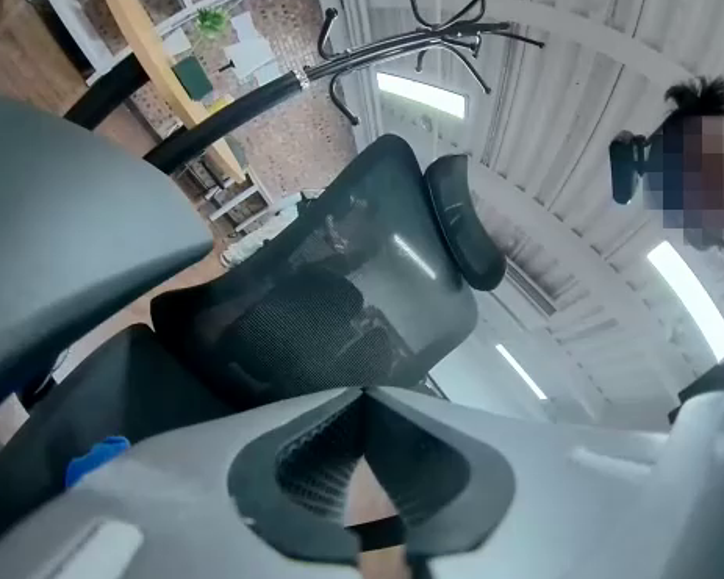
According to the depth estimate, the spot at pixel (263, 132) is 7.6 ft from the camera.
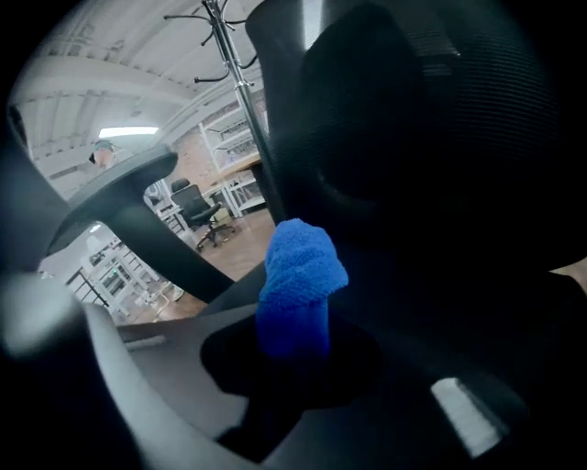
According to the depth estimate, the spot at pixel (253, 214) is 8.1 ft from the camera.
